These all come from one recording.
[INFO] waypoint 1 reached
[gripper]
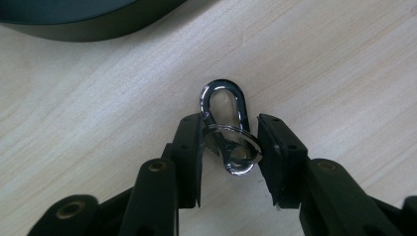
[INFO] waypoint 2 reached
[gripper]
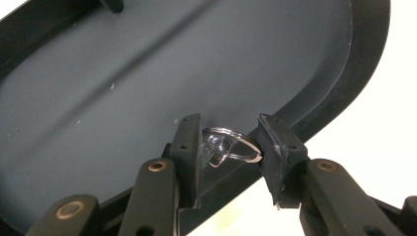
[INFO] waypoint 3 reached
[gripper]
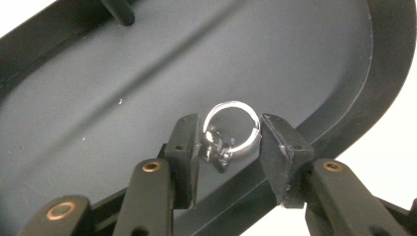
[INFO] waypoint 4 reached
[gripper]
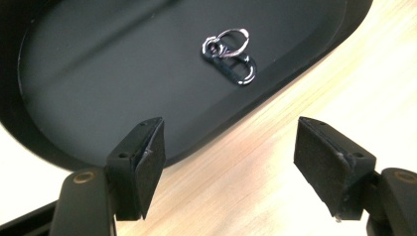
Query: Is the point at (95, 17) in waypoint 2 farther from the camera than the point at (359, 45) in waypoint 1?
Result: Yes.
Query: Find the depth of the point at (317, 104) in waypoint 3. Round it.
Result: Approx. 15 cm.
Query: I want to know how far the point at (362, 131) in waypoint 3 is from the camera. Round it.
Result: Approx. 13 cm.
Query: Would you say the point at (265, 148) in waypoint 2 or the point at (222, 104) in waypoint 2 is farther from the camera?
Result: The point at (222, 104) in waypoint 2.
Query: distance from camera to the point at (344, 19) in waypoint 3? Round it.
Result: Approx. 15 cm.
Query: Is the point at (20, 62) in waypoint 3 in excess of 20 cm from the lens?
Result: No.
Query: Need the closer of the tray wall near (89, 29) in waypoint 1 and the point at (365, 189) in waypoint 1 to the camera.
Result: The tray wall near (89, 29) in waypoint 1.
